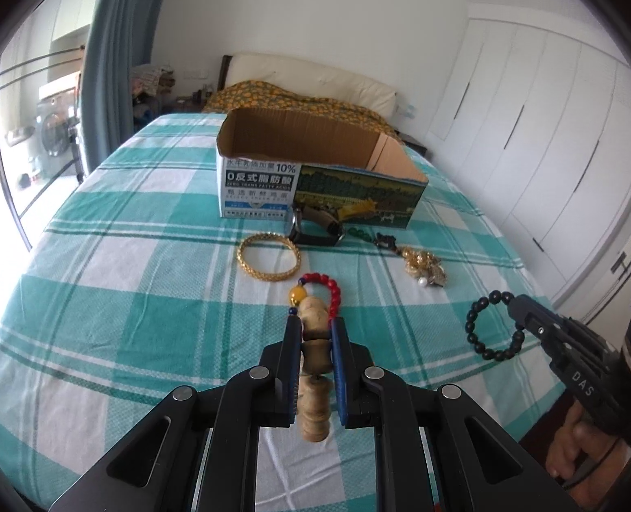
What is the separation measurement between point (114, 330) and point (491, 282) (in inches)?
19.31

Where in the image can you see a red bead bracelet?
(335, 291)

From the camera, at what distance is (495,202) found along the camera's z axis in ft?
5.805

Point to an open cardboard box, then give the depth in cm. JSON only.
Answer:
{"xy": [316, 183], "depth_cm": 28.4}

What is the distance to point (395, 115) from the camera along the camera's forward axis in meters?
2.414

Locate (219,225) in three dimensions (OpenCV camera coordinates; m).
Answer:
(-0.113, -0.036, 0.280)

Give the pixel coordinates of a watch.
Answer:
(316,229)

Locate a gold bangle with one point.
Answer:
(269, 257)

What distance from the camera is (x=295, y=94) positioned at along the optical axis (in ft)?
6.225

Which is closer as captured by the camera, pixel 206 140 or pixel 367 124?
pixel 206 140

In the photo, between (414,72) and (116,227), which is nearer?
(116,227)

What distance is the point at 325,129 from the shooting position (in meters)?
0.423

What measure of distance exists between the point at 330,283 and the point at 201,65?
2.588 m

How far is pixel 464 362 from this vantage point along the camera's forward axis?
217mm

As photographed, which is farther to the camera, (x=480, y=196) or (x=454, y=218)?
(x=480, y=196)

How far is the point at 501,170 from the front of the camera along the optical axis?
65.76 inches

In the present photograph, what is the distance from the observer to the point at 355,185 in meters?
0.296

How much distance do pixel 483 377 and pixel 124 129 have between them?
2125 millimetres

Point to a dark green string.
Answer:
(359,233)

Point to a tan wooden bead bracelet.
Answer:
[314, 386]

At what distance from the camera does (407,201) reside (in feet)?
1.089

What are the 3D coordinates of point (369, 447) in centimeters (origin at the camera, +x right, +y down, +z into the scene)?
(4.0, 14.0, 14.3)

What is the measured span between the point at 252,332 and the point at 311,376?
10.1cm
